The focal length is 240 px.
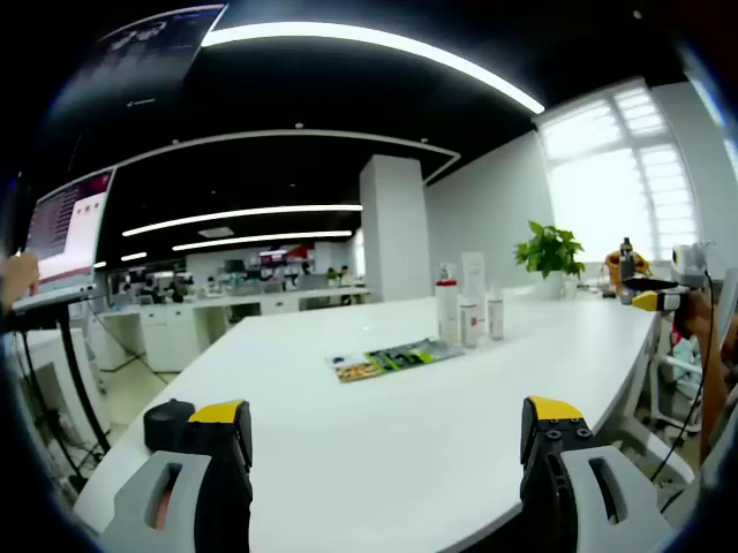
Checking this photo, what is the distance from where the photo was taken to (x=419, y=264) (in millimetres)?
3182

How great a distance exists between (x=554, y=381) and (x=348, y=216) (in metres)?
5.463

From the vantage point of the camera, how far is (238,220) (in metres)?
4.517

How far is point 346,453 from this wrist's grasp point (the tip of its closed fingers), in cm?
11.0

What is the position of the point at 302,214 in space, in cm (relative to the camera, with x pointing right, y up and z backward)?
(-172.2, 169.5, -500.4)

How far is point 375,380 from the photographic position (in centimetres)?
33.8

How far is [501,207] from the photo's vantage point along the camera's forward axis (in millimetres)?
2768

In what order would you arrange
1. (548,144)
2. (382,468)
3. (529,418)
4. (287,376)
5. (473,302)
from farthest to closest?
(548,144)
(473,302)
(287,376)
(382,468)
(529,418)

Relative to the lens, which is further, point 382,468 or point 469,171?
point 469,171

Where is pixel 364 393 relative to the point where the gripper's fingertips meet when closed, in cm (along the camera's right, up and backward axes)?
(-1.8, -8.2, -17.6)

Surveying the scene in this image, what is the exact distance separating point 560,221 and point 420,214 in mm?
1838

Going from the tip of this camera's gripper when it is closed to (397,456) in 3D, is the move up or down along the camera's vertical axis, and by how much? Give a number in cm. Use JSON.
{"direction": "down", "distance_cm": 8.8}

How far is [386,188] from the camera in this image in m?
3.010

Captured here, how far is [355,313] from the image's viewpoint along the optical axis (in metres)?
0.986

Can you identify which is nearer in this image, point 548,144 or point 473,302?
point 473,302

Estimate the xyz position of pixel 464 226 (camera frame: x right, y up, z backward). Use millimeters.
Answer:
(1258, 995, -3476)

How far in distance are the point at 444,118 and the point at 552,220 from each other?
173.3cm

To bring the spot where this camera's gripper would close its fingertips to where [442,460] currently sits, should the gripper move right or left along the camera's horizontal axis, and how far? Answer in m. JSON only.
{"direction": "right", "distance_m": 0.052}

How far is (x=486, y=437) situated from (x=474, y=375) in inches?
5.81

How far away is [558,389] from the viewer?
0.739ft

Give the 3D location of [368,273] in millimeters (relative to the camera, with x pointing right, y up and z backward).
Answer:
(-177, 256, -3408)

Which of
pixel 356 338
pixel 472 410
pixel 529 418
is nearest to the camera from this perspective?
pixel 529 418

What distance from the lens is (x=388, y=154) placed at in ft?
10.301

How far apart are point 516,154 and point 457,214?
1425 mm

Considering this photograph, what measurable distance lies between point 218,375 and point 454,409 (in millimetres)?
385

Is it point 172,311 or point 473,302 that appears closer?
point 473,302

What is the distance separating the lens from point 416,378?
1.099 feet
